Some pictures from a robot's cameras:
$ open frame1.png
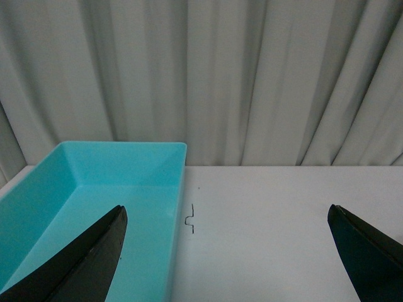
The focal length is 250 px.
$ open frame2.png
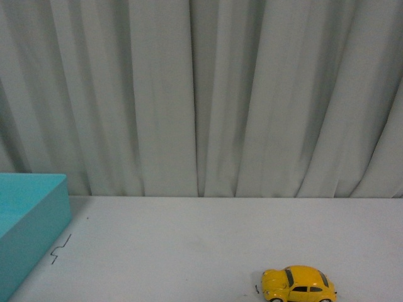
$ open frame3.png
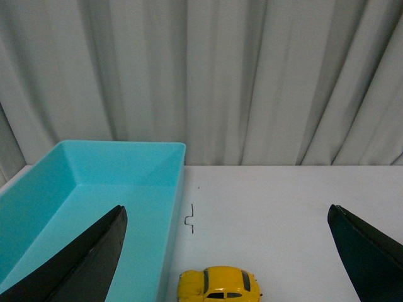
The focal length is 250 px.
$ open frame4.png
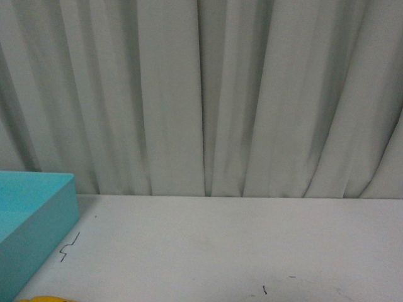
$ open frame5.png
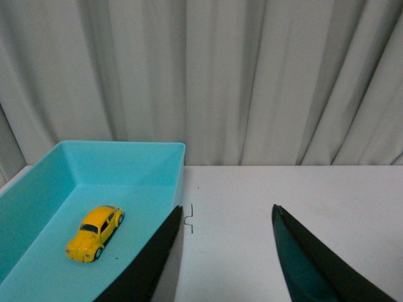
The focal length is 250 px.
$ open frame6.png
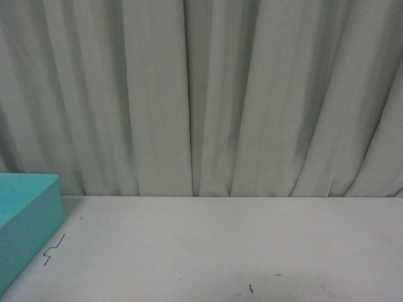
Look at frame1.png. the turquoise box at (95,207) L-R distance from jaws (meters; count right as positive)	-0.205
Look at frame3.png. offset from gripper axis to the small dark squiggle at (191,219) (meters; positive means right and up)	(-0.026, -0.252)
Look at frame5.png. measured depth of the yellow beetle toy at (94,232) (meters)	0.373
